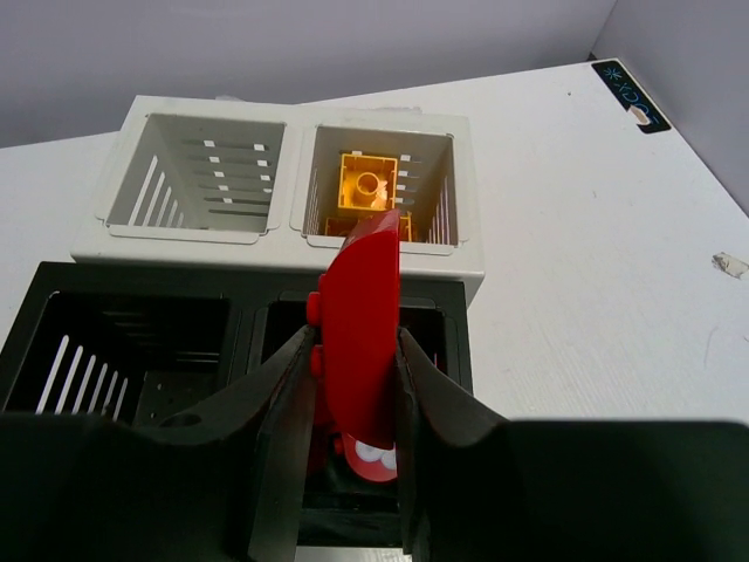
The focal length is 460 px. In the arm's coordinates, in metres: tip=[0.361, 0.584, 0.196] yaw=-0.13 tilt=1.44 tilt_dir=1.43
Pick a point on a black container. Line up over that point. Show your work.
Black container: pixel (129, 344)
Spot straight below the gripper: (355, 338)
Gap right in the picture ~ -0.118 m
Gap up in the picture ~ 0.037 m
Picture right, in the arm's axes = (cos(yaw), sin(yaw)) = (cos(-0.13), sin(-0.13)) = (0.992, -0.130)
Picture up, in the arm's axes = (-sin(yaw), cos(yaw)) = (0.130, 0.992)
Move = gap right * picture right + gap up * picture up = -0.118 * (0.992, -0.130) + 0.037 * (0.130, 0.992) = (-0.112, 0.052) m
Target = tip + move = (0.361, 0.584) + (-0.112, 0.052) = (0.249, 0.636) m
Distance to move = sqrt((-0.112)**2 + 0.052**2) = 0.123 m
Already lined up (within 0.02 m)? 0.123 >= 0.02, so no
